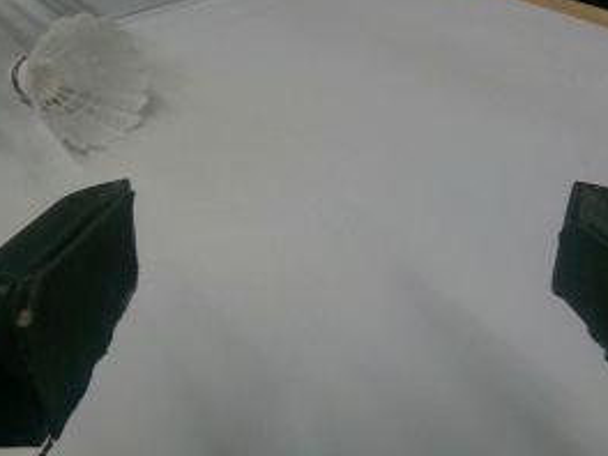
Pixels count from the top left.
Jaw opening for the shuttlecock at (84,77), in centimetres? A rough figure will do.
That'd be about 6 centimetres.
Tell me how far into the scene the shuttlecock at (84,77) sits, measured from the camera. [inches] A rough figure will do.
It's roughly 10 inches from the lens.
